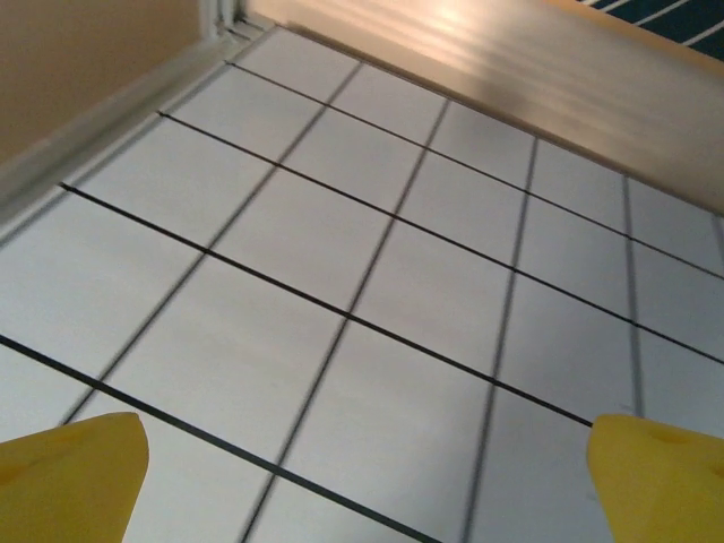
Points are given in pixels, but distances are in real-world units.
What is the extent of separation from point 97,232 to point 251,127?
0.503 feet

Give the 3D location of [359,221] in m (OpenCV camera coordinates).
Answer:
(-0.001, -0.040, 0.335)

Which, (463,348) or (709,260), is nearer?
(463,348)

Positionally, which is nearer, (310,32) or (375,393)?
(375,393)

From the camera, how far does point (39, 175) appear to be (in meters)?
0.29

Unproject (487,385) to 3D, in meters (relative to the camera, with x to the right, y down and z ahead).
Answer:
(0.079, 0.069, 0.277)

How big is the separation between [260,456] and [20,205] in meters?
0.22

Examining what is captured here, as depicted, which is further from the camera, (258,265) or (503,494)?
(258,265)

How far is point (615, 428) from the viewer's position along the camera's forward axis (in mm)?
86

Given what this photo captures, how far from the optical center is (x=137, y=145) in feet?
1.08

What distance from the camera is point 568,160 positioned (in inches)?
17.88

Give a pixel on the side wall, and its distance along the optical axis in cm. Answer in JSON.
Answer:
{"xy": [91, 57], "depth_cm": 36.4}

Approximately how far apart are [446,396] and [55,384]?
208 mm

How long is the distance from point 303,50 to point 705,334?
1.465ft

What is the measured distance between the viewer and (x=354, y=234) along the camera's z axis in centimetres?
32.5

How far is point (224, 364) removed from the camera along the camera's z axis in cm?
24.5

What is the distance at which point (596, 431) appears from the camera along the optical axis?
3.62 inches

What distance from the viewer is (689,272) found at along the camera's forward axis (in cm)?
39.1
